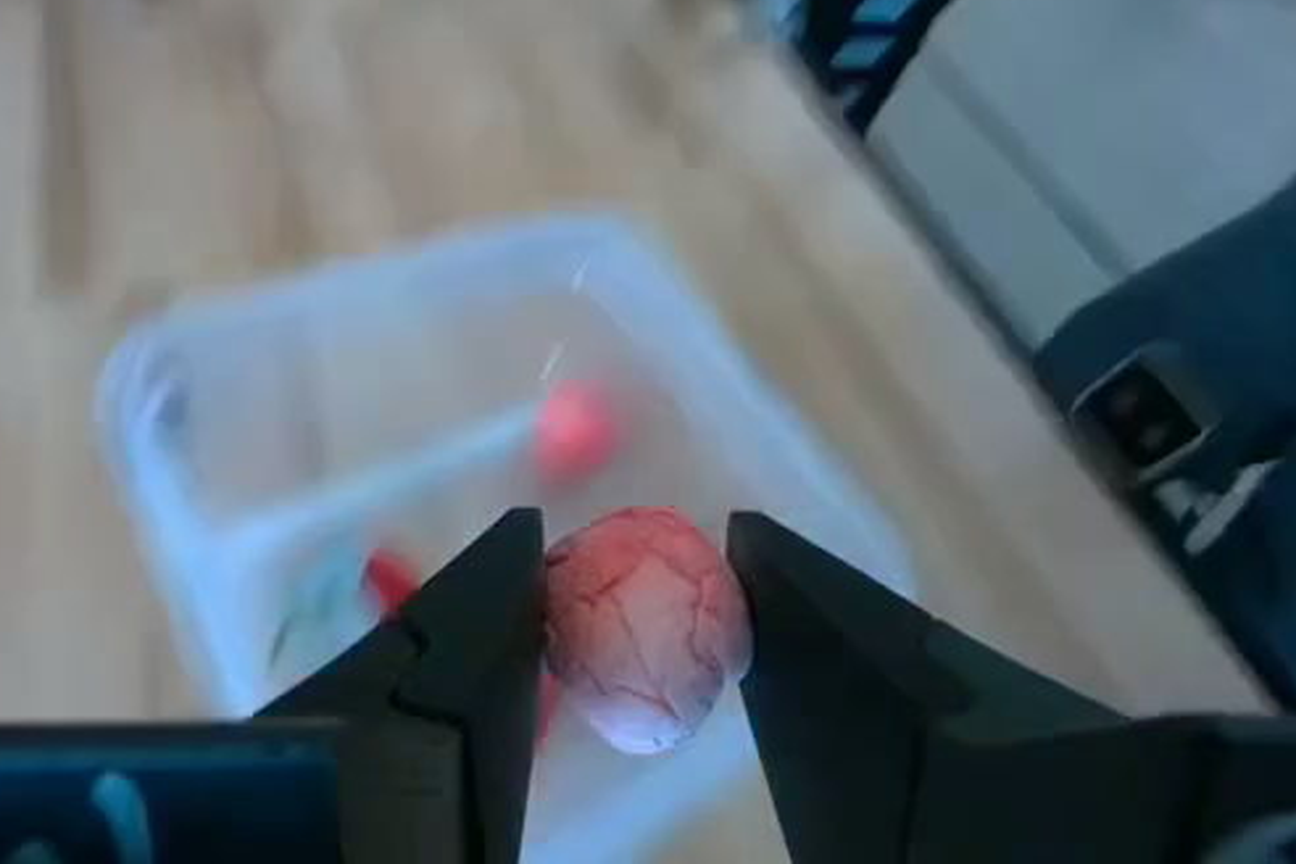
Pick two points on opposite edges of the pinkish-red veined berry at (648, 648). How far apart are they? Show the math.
True size: about 2.7 cm
Endpoints: (648, 507), (648, 754)
Size in the image = 754 - 507 = 247 px
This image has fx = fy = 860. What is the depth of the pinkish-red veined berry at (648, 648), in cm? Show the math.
Depth = focal length * true size / size in the image = 860 * 2.7 / 247 = 9.4 cm
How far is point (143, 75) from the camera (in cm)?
38.2
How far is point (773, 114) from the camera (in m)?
0.487
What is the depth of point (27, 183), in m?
0.329
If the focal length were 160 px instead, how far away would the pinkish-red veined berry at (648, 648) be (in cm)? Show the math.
Depth = focal length * true size / size in the image = 160 * 2.7 / 247 = 1.7 cm
